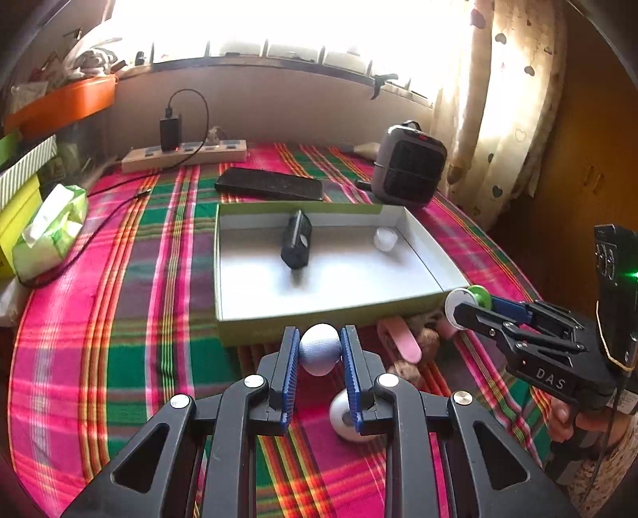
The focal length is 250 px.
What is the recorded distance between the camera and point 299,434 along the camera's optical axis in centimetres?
13.5

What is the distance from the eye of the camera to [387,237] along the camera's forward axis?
0.285 metres

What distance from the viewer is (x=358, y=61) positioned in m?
0.472

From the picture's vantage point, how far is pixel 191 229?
254mm

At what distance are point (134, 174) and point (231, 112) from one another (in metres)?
0.271

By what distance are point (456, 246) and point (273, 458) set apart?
37.3 cm

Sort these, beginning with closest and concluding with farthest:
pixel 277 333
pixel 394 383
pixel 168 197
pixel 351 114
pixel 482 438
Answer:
pixel 482 438, pixel 394 383, pixel 277 333, pixel 168 197, pixel 351 114

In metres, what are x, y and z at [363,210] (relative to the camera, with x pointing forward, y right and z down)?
(0.306, 0.058, -0.078)

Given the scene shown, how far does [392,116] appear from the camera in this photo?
59.0cm

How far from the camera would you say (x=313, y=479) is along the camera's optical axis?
0.113 metres

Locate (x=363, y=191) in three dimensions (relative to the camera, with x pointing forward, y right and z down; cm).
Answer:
(40.6, 7.8, -13.8)

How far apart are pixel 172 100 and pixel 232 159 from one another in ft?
0.835

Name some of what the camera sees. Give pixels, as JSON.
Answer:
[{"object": "pale heart-print curtain", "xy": [490, 99]}]

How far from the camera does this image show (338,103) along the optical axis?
0.528m

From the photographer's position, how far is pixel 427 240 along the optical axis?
28.1 centimetres

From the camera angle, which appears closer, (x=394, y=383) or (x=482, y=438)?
(x=482, y=438)

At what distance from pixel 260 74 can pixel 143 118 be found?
0.966 feet

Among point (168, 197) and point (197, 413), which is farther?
point (168, 197)
